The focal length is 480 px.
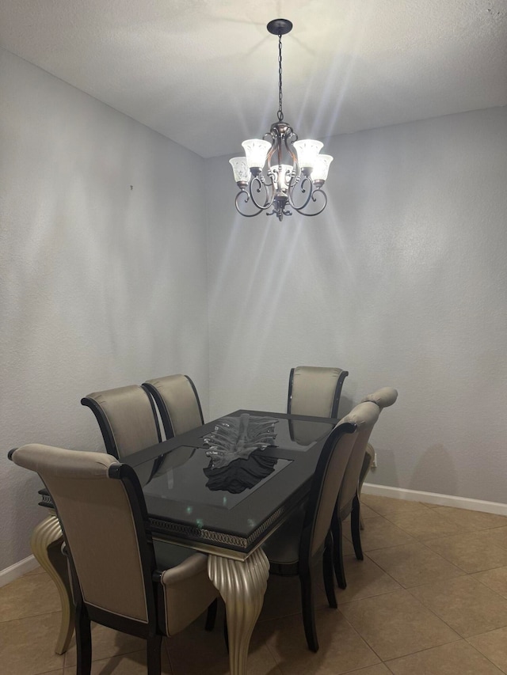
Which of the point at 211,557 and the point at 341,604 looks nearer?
the point at 211,557

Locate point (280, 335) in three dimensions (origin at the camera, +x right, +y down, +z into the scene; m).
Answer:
(0.23, -0.01, 3.99)

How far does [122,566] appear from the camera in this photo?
1509mm

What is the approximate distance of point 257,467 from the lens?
2.12 meters

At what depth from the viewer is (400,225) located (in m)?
3.53

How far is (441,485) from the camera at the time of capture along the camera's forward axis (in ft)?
11.5

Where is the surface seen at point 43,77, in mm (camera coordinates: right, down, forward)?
(-1189, -1474, 2734)

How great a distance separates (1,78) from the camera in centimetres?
251

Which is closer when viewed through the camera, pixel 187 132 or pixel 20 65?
pixel 20 65

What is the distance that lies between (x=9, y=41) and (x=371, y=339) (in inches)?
114

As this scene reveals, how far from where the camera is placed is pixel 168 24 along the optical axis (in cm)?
229

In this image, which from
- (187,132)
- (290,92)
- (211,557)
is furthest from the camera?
(187,132)

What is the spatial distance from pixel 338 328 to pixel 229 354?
1.01 meters

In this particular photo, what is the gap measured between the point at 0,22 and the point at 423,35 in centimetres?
204

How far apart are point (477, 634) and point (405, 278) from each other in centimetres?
225

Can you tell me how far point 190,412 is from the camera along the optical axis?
120 inches

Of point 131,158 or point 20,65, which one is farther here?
point 131,158

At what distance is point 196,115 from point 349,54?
46.6 inches

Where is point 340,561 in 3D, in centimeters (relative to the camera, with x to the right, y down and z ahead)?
(43, 111, 239)

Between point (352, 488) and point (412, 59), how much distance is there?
2.32 meters

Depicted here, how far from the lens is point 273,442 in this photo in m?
2.49

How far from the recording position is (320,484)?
1.85 meters

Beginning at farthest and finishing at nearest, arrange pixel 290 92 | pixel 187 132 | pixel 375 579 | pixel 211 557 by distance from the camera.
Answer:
pixel 187 132, pixel 290 92, pixel 375 579, pixel 211 557
